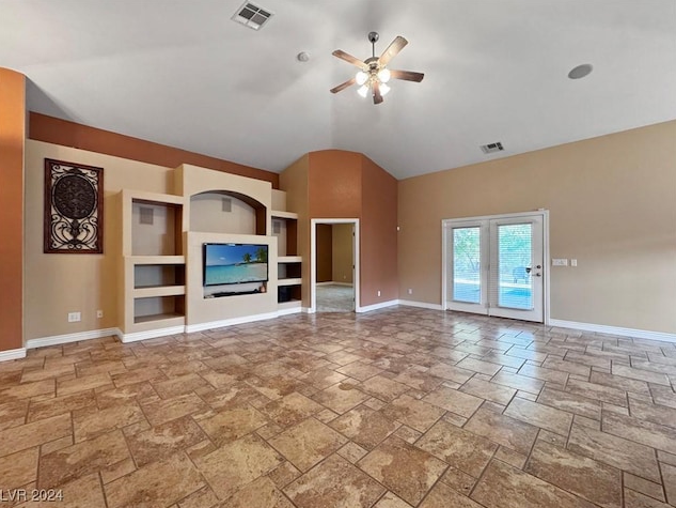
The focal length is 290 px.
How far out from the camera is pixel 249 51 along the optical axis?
3.75 metres

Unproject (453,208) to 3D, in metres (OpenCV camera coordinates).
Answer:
(2.63, -1.05, 6.68)

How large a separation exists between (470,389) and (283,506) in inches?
80.4

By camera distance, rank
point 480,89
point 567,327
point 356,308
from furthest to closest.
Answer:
point 356,308, point 567,327, point 480,89

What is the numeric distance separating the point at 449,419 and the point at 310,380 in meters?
1.37

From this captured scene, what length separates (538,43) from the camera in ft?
11.3

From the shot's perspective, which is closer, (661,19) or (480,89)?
(661,19)

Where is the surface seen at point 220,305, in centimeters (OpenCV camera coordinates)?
(-211, 92, 524)

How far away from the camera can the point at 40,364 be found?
3485 millimetres

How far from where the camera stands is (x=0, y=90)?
3.54 metres

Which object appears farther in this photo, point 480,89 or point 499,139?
point 499,139

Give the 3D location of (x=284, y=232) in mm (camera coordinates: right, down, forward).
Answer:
(-1305, -524, 7133)

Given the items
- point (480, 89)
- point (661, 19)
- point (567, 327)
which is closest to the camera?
point (661, 19)

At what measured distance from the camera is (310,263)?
649 centimetres

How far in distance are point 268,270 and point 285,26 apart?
4005mm

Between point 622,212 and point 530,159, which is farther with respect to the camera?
point 530,159

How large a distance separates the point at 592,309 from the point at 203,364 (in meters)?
6.11

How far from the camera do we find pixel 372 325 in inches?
213

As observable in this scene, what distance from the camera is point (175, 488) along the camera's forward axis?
1651 millimetres

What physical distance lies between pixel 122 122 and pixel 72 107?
61 cm

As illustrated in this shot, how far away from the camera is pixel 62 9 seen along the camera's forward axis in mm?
2966

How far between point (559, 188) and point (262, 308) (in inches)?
236

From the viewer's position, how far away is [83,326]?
446 cm
